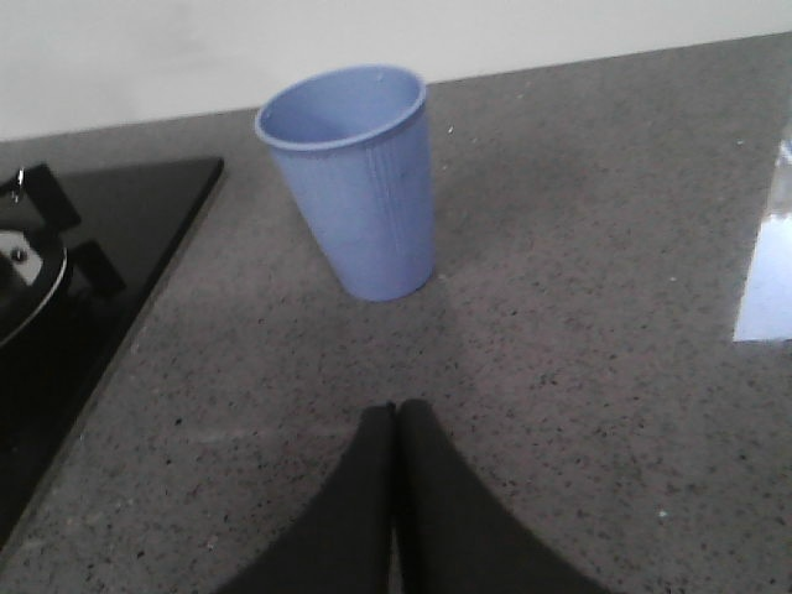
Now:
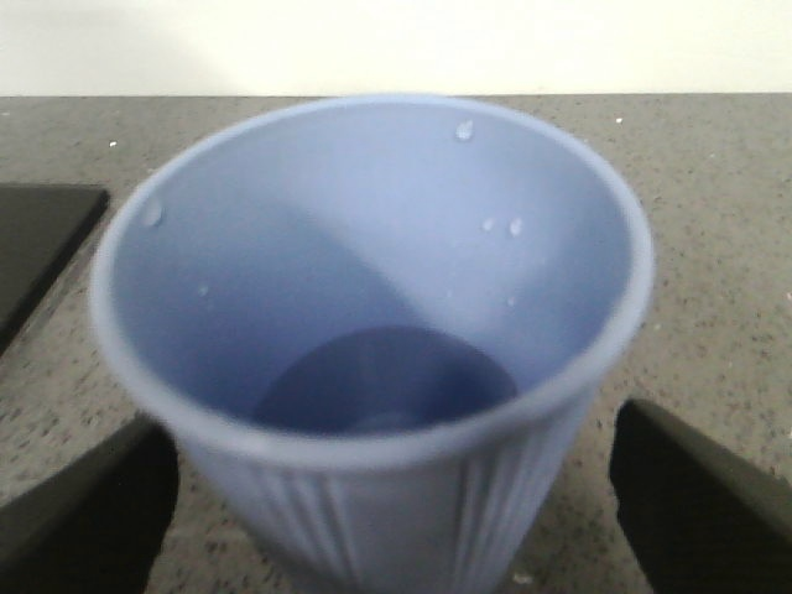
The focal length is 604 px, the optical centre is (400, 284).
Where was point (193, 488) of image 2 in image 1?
[288, 271]
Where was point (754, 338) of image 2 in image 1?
[575, 181]
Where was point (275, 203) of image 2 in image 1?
[310, 115]
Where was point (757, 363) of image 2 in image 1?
[573, 191]
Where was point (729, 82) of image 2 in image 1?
[601, 49]
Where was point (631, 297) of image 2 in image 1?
[412, 108]
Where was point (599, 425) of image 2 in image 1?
[484, 226]
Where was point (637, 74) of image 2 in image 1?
[540, 52]
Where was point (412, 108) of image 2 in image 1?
[360, 71]
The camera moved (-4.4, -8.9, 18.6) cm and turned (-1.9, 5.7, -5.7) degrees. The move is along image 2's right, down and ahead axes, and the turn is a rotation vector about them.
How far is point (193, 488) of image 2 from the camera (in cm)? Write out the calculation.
Match in image 1: (288, 271)
Lens distortion: small
With the camera's turn undone = (288, 271) rotated by (1.9, -5.7, 5.7) degrees = (227, 236)
Parallax in y = 236 - 488 = -252 px
Pixels from centre = 236 - 284 = -48 px
Depth = (focal length × move down - pixels from centre × move ahead) / parallax = (604 × (-8.9) - (-48) × 18.6) / (-252) = (-5375.6 - (-892.8)) / (-252) = -4482.8 / (-252) = 17.8 cm
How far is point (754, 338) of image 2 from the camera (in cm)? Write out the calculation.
Match in image 1: (575, 181)
Lens distortion: small
With the camera's turn undone = (575, 181) rotated by (1.9, -5.7, 5.7) degrees = (522, 178)
Parallax in x = 522 - 754 = -232 px
Pixels from centre = 522 - 400 = 122 px
Depth = (focal length × move right - pixels from centre × move ahead) / parallax = (604 × (-4.4) - 122 × 18.6) / (-232) = (-2657.6 - 2269.2) / (-232) = -4926.8 / (-232) = 21.2 cm
